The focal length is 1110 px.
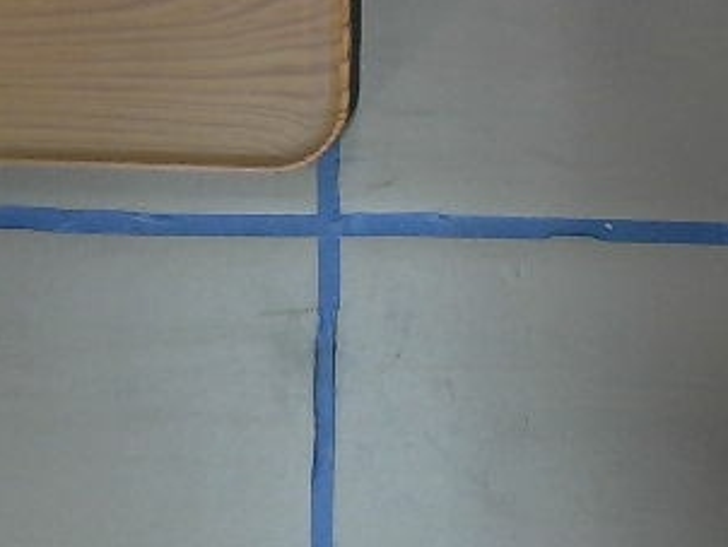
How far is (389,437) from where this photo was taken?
508 mm

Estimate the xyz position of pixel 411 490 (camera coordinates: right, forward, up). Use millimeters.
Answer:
(22, 509, -98)

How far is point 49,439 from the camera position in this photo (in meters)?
0.529

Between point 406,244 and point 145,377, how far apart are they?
0.131 m

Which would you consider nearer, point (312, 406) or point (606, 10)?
point (606, 10)

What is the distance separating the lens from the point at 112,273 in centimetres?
51.5

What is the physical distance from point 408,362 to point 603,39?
0.167 m

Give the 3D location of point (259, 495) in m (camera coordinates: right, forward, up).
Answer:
(-0.046, 0.519, -0.100)

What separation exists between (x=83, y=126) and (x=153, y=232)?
5.5 centimetres

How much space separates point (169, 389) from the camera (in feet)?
1.700

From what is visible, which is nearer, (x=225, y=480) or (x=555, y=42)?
(x=555, y=42)

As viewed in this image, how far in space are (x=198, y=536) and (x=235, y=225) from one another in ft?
0.468

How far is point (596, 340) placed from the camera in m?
0.490

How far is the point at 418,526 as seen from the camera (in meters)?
0.511

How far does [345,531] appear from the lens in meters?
0.516

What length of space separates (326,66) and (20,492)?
238 mm

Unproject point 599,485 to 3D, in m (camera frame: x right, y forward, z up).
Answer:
(0.106, 0.498, -0.096)

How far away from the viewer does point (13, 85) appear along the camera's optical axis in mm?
508

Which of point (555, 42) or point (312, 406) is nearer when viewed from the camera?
point (555, 42)

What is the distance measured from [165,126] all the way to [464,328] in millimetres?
159

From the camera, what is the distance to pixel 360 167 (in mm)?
494
